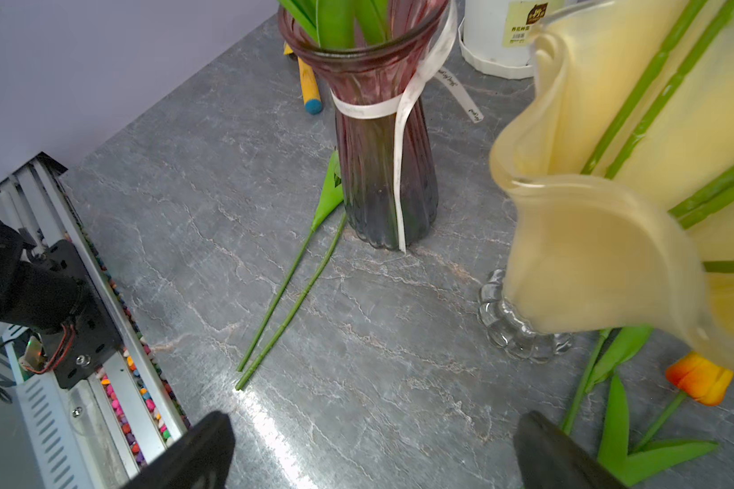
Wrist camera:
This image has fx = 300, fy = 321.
Left or right: where is the orange tulip at (694, 374) relative to the jaws? Format: JSON
Answer:
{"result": "right"}
How far does the hand need to go straight ahead to be even with the orange tulip at (694, 374)? Answer in mm. Format: JSON
Answer:
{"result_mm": 112}
